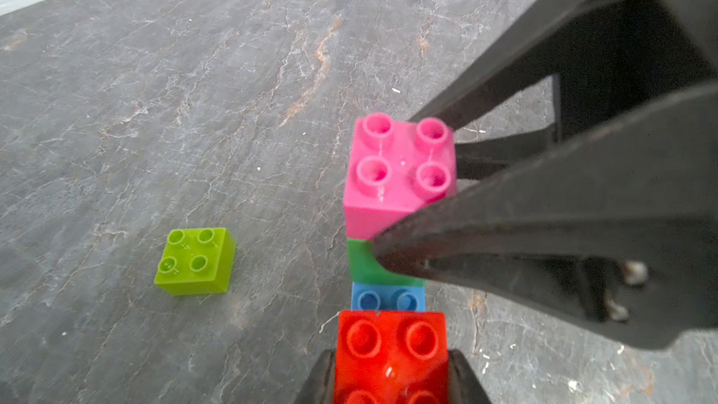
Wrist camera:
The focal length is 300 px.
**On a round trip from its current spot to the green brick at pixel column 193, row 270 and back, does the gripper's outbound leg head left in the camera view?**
Yes.

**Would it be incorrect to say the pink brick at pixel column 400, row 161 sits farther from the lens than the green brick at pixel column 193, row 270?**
Yes.

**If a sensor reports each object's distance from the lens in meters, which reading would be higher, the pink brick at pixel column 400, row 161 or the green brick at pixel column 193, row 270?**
The green brick.

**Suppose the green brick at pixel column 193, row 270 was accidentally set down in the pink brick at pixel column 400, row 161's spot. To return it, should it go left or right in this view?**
Left.

